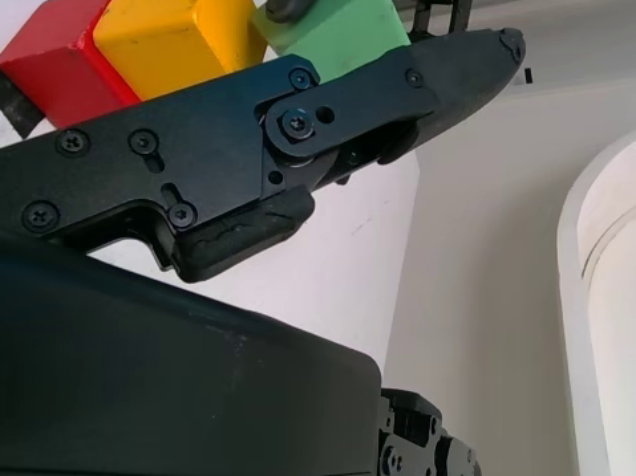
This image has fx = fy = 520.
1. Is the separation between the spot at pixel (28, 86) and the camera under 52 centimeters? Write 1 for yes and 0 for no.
1
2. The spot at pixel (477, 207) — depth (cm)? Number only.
88.4
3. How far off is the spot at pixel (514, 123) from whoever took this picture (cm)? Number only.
98.9
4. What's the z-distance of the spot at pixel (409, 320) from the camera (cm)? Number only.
78.3
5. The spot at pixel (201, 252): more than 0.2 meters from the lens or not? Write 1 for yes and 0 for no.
0
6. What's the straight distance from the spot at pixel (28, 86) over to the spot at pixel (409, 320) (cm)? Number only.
64.0
